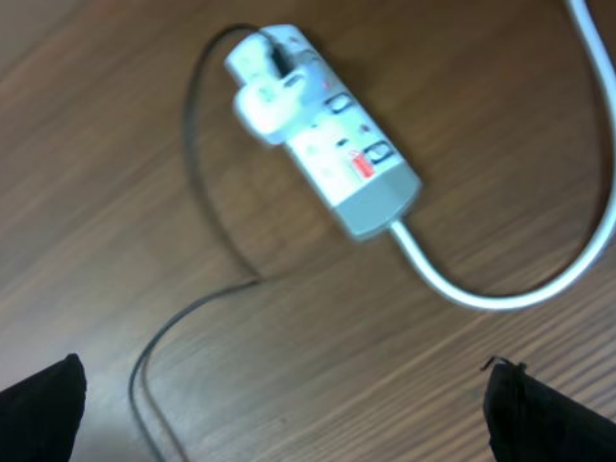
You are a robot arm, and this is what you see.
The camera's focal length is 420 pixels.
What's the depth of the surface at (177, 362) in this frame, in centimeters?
35.3

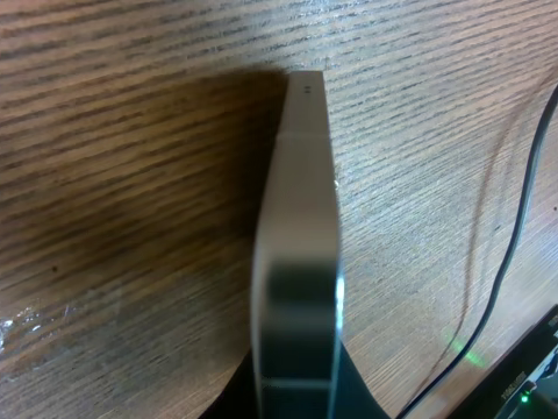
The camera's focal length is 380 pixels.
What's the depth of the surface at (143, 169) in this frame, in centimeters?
7.9

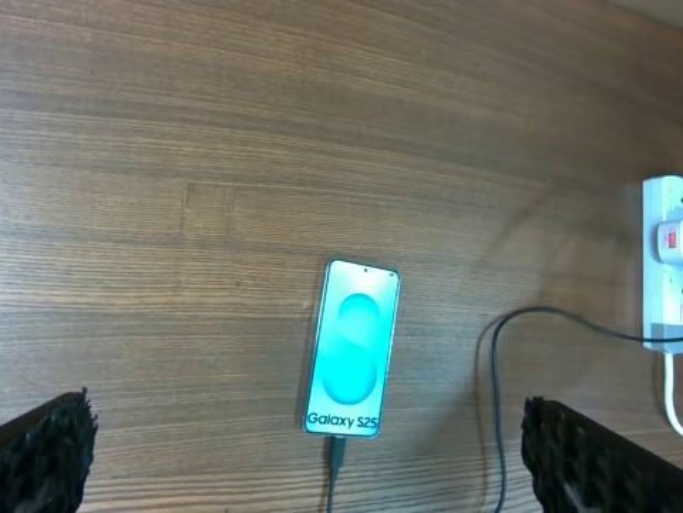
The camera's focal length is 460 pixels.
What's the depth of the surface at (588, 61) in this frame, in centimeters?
55.5

